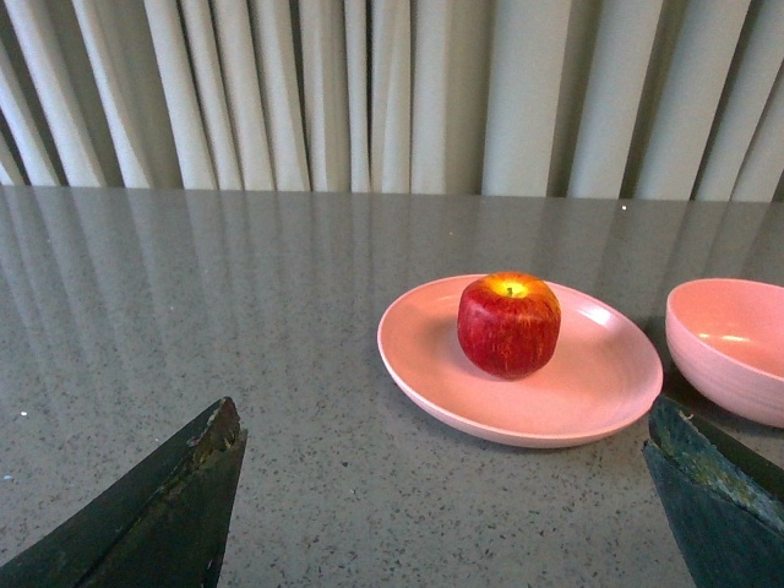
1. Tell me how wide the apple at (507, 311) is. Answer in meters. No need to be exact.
0.07 m
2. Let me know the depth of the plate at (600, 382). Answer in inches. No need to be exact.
13 in
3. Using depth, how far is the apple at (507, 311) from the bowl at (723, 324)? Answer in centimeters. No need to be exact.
20 cm
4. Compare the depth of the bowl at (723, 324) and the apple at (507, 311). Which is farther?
the bowl
